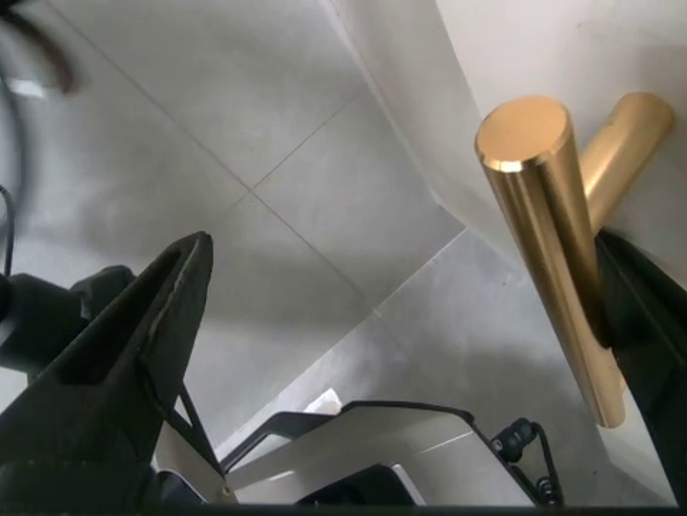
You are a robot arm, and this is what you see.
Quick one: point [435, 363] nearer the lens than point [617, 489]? no
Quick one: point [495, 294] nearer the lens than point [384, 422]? no
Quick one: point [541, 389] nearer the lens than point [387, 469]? no
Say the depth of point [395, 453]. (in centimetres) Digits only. 54.2
